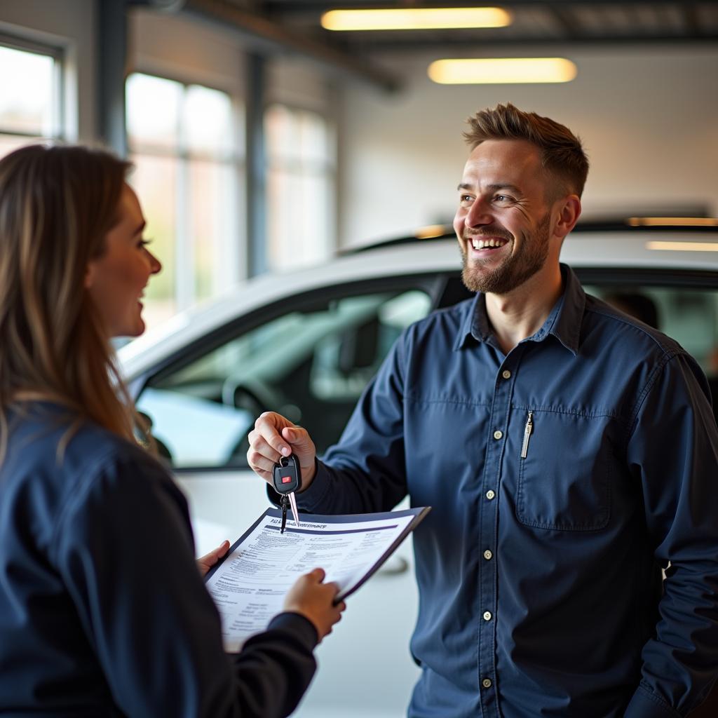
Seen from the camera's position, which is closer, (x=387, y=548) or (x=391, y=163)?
(x=387, y=548)

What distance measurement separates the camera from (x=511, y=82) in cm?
1291

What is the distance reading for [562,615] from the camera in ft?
5.66

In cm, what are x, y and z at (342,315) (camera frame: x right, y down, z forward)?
(-6, -16, 385)

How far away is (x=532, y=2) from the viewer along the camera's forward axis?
8562 mm

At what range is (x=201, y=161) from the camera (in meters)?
10.9

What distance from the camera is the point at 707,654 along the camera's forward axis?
1.65 metres

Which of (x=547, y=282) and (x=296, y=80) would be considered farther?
(x=296, y=80)

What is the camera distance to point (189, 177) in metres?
10.8

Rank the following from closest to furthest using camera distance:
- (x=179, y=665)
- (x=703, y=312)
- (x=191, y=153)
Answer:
(x=179, y=665)
(x=703, y=312)
(x=191, y=153)

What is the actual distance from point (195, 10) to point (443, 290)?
5912 mm

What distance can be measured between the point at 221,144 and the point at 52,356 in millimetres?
10470

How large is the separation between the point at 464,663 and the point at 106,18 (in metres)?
6.95

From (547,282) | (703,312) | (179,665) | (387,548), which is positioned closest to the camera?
(179,665)

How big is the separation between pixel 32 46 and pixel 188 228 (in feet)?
12.7

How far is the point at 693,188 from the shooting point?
1300cm

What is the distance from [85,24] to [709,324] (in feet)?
18.9

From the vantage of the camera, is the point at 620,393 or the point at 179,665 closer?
the point at 179,665

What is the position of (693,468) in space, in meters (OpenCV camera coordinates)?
(0.54, 0.17, 1.64)

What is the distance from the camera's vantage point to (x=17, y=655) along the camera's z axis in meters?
1.13

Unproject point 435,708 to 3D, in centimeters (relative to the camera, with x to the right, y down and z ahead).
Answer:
(14, 63, 184)

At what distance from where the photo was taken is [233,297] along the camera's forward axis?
280 centimetres

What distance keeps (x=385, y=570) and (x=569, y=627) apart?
0.85 metres
